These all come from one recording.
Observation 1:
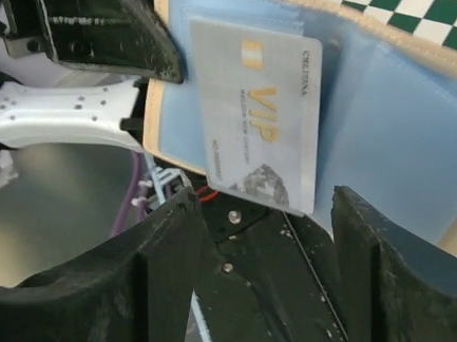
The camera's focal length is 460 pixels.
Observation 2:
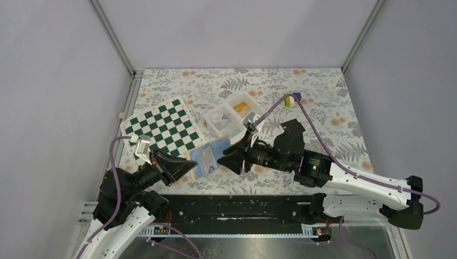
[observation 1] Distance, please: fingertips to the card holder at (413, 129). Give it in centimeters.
5.4
